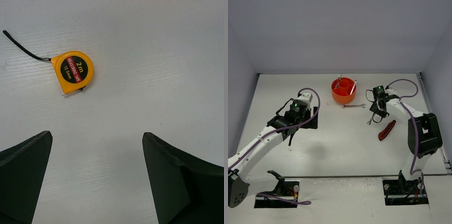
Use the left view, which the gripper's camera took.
the black strap @ column 20, row 45 distance (gripper tips) (mm)	210
measured fingertip distance to the yellow-black tape measure @ column 72, row 70 (mm)	148
